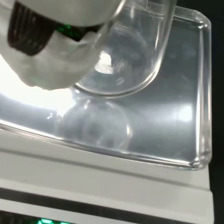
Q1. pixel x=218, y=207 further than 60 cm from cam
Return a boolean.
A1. False

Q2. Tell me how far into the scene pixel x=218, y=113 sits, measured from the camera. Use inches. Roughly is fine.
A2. 12 in.

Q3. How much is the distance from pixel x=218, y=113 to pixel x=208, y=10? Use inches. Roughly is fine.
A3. 7 in.

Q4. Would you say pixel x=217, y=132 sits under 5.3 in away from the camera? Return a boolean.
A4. False

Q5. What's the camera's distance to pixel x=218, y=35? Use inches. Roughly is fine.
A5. 14 in.

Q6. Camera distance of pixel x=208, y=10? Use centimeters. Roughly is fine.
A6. 39 cm.

